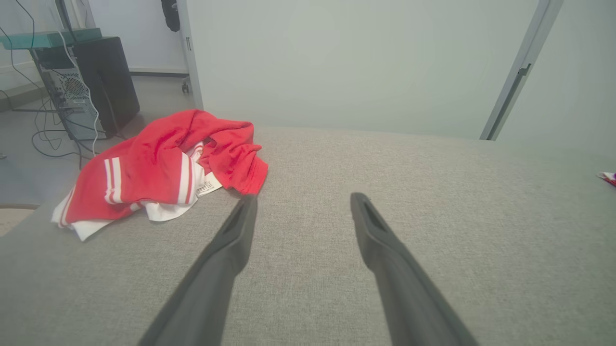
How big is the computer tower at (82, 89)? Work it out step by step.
Real size ≈ 43.7 cm
Edges: (51, 99), (130, 76)
Size in pixels = √((130 - 51)² + (99 - 76)²) = 82 px
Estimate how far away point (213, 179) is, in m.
0.29
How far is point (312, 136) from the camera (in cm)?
45.0
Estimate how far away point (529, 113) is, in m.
0.75
